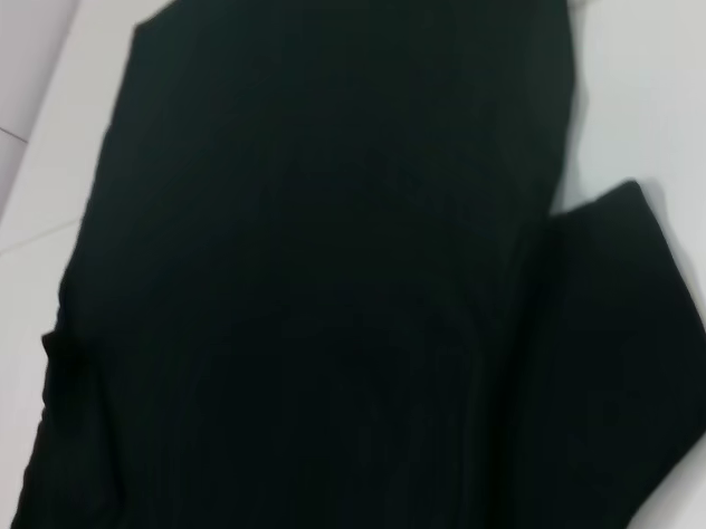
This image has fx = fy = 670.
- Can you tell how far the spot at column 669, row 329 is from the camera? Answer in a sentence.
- It's 27 cm away.
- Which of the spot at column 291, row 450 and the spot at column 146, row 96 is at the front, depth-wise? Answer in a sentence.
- The closer one is the spot at column 291, row 450.
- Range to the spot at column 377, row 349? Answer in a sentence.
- It's about 37 cm away.
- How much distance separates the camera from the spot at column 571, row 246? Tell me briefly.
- Maybe 31 cm.
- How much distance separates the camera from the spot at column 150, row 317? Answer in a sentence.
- The depth is 53 cm.
